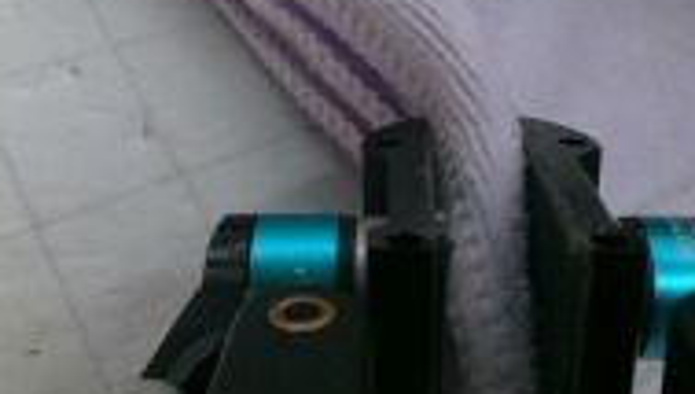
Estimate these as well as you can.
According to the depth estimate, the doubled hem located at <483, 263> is 3.4 inches from the camera.
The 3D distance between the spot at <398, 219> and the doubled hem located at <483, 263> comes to 0.6 inches.
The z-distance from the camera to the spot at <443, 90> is 3.8 inches.
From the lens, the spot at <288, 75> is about 4.5 inches away.
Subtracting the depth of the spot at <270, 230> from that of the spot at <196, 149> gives 1.5 inches.
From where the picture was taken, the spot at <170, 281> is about 4.2 inches away.
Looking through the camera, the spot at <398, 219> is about 3.0 inches away.
